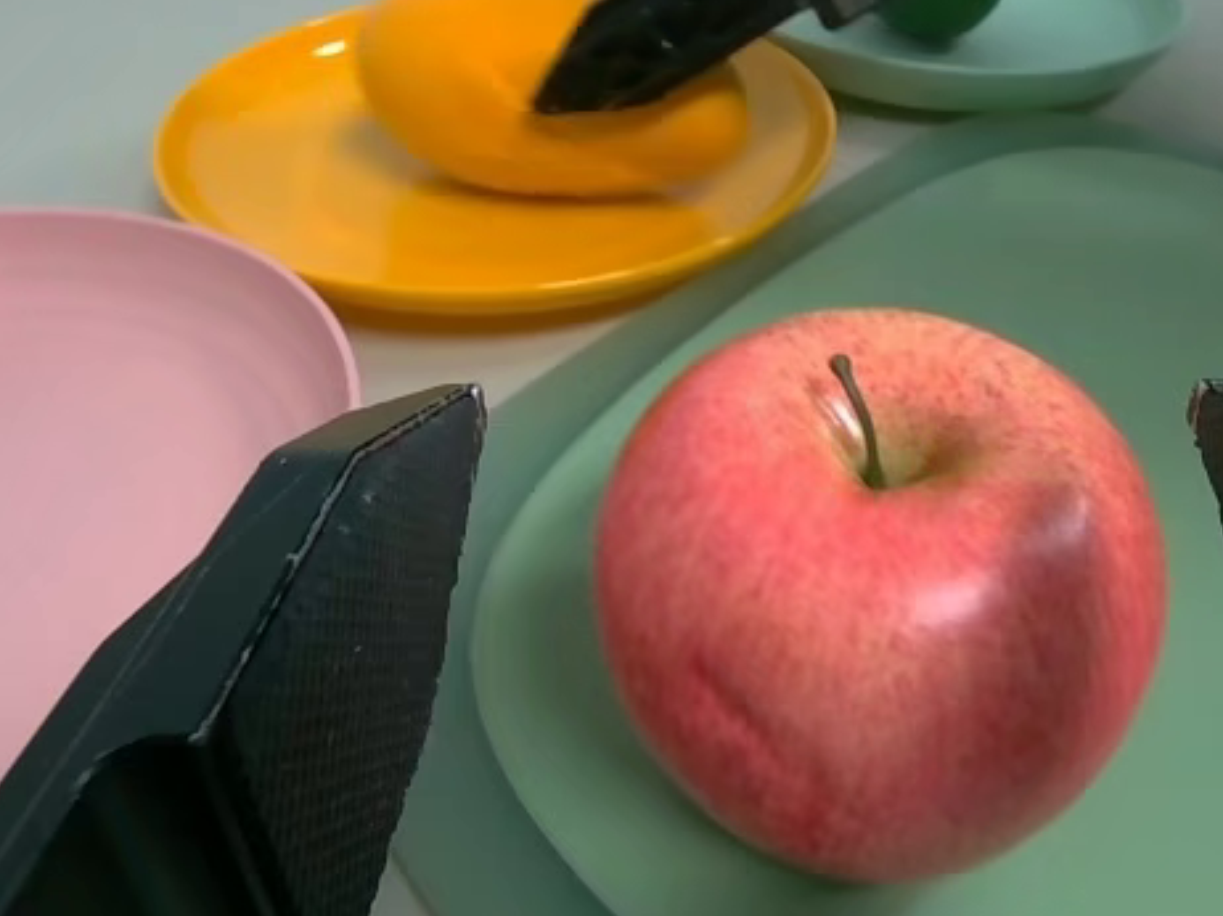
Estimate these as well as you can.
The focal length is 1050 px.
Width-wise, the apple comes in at 6.8 centimetres.
